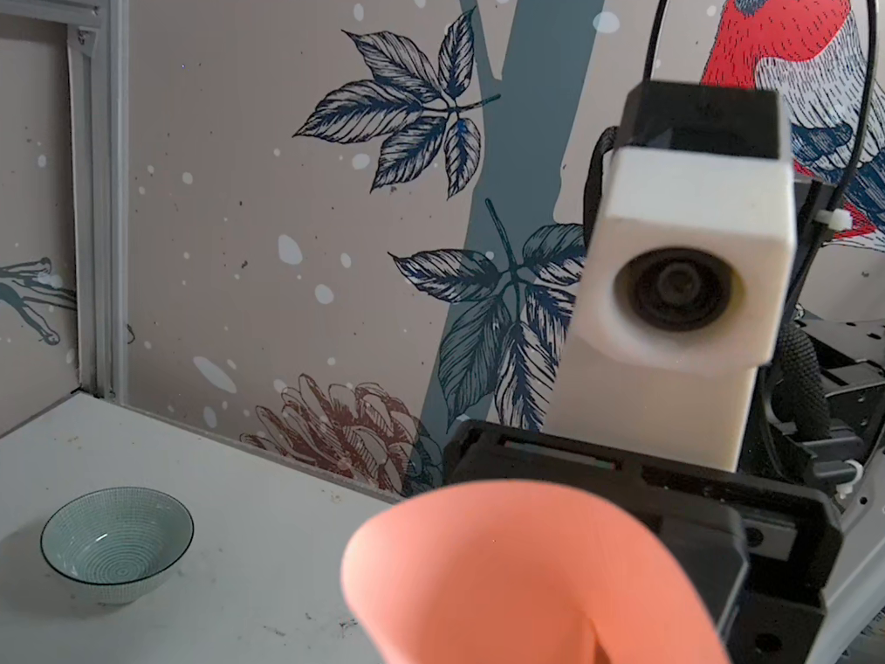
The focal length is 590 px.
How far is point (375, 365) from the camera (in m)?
0.757
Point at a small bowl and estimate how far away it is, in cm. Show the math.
Pixel: (116, 540)
Edges: (73, 500), (167, 576)
Size in pixels = √((167 − 73)² + (576 − 500)²) = 121 px
Actual size ≈ 10.4 cm
Depth = focal length × actual size ÷ size in pixels = 590 × 10.4 ÷ 121 = 50.7 cm
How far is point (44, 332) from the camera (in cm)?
72.1
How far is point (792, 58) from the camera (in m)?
0.569
